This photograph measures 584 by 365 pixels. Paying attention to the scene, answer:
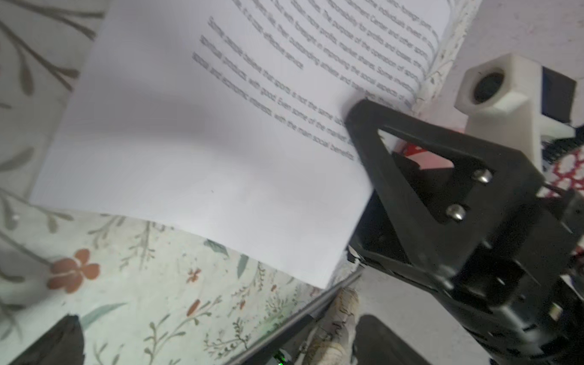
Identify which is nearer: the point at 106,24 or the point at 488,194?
the point at 106,24

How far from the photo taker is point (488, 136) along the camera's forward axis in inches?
8.05

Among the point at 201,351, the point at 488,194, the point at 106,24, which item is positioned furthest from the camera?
the point at 201,351

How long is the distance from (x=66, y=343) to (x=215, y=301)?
0.114 m

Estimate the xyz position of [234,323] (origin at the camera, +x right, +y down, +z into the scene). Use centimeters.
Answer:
(-4.6, 10.2, 22.2)

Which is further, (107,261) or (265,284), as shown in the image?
(265,284)

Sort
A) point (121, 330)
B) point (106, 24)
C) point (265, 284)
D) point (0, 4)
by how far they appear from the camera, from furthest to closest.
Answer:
point (265, 284) → point (121, 330) → point (106, 24) → point (0, 4)

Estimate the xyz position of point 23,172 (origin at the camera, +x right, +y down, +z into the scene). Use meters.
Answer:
(-0.074, -0.002, 0.065)

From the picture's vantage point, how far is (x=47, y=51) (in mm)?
60

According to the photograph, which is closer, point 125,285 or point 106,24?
point 106,24

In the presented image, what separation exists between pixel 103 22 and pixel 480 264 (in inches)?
7.12

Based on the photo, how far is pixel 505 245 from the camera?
0.506ft

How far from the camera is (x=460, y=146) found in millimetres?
160

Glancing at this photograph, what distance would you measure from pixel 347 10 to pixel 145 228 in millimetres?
138

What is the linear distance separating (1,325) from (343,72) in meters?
0.169

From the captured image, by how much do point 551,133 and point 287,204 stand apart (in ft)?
0.523

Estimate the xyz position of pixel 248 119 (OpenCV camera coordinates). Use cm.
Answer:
(-2.1, -2.7, 13.0)

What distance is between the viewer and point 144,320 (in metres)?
0.134

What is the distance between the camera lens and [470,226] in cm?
15.2

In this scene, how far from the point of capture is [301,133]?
14.4cm

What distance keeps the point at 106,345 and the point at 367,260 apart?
0.541ft

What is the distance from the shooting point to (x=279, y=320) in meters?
0.309

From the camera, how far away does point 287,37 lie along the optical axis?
0.433 ft
